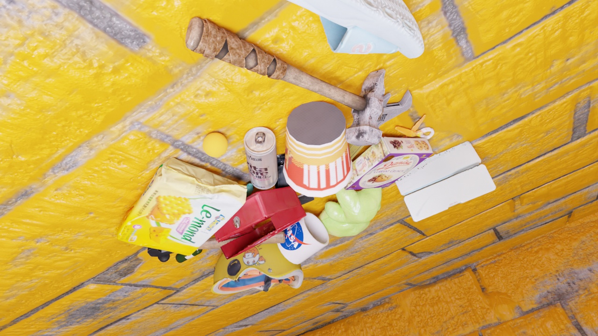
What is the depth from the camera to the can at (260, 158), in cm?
76.1
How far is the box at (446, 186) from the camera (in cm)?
99.2
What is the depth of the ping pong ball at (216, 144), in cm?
69.0
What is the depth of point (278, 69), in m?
0.554
